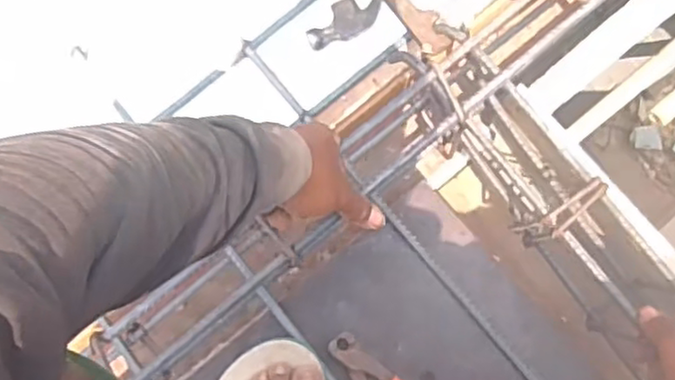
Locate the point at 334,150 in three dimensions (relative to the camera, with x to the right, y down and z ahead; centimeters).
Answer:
(-0.2, -3.2, 54.2)

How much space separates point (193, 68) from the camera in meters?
0.76

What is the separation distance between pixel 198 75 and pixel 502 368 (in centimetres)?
45.0

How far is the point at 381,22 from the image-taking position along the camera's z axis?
0.75m

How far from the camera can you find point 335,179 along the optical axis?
532 mm

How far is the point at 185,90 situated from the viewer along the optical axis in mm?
760

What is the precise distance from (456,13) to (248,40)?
0.23 meters

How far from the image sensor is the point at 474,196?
81.7 centimetres

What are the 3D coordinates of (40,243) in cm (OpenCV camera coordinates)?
(-11.2, 2.0, 26.3)

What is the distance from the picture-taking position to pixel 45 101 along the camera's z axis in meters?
0.76

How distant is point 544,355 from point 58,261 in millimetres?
546

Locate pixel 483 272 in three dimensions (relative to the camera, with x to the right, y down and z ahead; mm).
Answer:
(151, 85, 699)

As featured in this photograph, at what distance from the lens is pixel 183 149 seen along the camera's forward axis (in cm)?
38.1

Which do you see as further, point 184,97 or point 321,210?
point 184,97

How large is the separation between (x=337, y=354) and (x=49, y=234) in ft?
1.49

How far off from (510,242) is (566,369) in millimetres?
173

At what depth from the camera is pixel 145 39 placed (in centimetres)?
76.8

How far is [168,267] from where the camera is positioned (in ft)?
1.20
